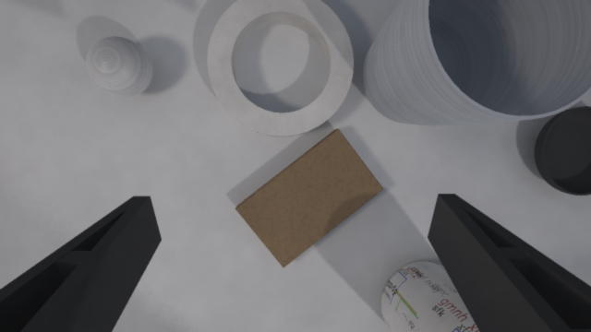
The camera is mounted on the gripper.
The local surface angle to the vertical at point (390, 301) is 0°.
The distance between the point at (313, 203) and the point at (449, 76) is 161mm.
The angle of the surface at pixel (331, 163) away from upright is 90°.
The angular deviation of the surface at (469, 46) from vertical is 6°.
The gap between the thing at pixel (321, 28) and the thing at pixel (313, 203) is 11mm.
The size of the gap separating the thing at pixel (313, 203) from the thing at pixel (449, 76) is 36mm.
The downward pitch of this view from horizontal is 85°.
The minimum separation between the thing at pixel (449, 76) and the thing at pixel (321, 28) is 11mm.
